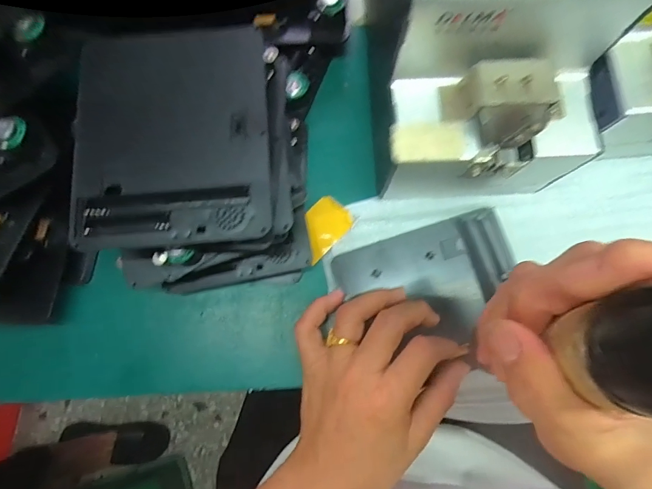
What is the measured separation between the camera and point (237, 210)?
0.215 meters

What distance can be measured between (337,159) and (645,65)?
0.214m

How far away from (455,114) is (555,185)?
4.96 inches

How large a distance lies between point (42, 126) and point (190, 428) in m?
0.905

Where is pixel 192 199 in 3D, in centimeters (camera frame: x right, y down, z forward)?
(-7.5, -2.5, 21.9)

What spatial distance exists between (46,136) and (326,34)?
0.213 meters

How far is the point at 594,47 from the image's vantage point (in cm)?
24.2

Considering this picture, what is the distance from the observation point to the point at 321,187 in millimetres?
321

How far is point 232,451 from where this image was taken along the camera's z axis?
0.475 m

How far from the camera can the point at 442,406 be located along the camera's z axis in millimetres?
256

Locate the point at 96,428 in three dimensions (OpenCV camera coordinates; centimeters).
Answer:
(-56.2, 45.0, 95.0)

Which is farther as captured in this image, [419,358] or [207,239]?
[419,358]

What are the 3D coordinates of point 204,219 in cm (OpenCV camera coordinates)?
(-6.6, -1.4, 21.3)

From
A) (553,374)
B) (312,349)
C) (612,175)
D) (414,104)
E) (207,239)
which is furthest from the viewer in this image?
(612,175)

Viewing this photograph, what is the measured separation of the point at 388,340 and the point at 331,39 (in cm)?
23.7

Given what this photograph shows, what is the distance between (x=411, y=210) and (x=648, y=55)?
17.3cm

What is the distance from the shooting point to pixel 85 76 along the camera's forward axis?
0.236 metres

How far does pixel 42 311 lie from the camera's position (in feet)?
0.876

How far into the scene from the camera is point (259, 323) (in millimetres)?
295

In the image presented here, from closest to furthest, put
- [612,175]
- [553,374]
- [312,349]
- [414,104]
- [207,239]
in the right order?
[553,374] < [207,239] < [414,104] < [312,349] < [612,175]

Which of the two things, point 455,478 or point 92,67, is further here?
point 455,478

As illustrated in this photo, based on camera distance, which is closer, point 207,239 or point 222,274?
point 207,239

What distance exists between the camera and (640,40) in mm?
245
